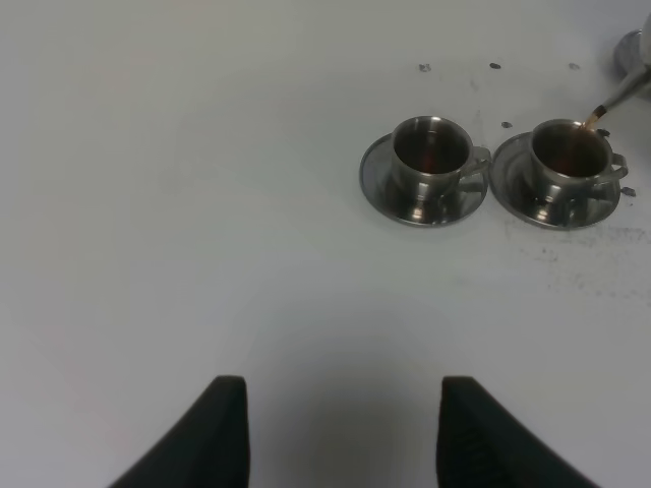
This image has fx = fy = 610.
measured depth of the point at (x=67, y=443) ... 33.4cm
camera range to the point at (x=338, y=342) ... 37.4cm
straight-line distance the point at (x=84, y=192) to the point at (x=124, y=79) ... 12.0cm
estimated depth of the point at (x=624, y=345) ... 37.9cm
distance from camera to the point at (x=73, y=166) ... 44.9cm
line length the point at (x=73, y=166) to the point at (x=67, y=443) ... 20.5cm
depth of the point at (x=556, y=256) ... 41.6cm
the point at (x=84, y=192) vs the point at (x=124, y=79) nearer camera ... The point at (x=84, y=192)
